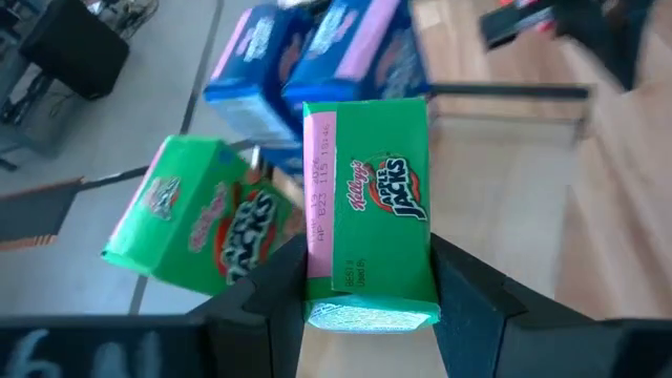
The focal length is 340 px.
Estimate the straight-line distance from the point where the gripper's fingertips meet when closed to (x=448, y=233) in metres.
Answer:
0.130

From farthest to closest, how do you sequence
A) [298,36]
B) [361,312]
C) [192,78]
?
[192,78] > [298,36] > [361,312]

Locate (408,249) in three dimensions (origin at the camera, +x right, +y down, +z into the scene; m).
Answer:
(0.018, 0.015, 0.089)

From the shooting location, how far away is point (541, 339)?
2.09 inches

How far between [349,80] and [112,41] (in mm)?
3554

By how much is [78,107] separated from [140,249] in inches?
141.75

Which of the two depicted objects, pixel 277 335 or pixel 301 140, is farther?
pixel 301 140

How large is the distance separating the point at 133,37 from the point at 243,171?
379.5 centimetres

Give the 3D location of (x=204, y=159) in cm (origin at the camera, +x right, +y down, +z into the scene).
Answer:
(-6.4, -1.6, 16.1)

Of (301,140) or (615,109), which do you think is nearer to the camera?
(301,140)

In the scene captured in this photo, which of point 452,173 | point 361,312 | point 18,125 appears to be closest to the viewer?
point 361,312

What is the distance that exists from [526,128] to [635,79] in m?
0.119

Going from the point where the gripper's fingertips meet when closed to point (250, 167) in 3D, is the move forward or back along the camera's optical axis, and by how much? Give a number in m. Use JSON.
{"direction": "forward", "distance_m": 0.074}

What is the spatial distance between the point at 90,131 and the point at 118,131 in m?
0.357

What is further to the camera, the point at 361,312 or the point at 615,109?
the point at 615,109

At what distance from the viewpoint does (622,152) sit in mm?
339

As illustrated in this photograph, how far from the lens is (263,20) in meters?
0.190

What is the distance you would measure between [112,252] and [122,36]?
3836 millimetres

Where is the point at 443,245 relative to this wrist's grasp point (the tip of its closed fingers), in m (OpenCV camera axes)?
(0.020, -0.004, -0.013)

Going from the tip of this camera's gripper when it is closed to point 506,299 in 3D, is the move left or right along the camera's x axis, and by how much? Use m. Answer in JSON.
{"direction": "right", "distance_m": 0.023}

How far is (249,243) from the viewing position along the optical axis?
0.627ft

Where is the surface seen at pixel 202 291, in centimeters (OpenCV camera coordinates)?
(-6.7, 4.9, 16.8)

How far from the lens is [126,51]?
116.75 inches

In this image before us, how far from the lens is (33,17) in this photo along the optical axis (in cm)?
289.2

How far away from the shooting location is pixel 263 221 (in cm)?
19.8

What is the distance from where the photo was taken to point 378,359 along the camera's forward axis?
0.205m

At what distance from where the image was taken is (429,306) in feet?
0.282
